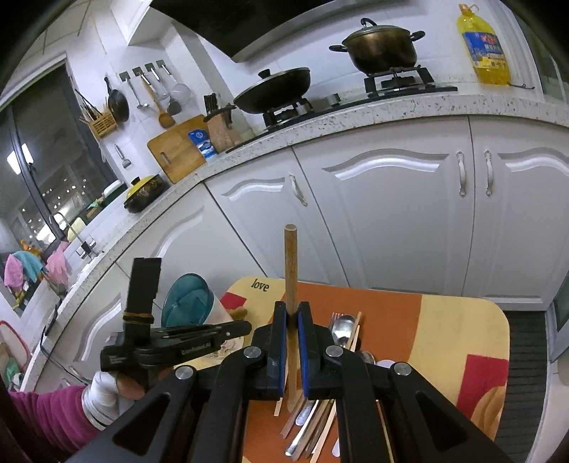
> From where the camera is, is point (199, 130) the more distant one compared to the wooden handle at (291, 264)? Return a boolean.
true
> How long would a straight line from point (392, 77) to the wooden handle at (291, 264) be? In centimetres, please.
roughly 74.8 centimetres
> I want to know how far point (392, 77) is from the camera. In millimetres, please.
roughly 469 millimetres
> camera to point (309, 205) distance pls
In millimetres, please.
roughly 660 millimetres
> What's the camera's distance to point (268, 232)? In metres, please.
roughly 0.869 metres
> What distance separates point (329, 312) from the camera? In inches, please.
roughly 14.4 inches
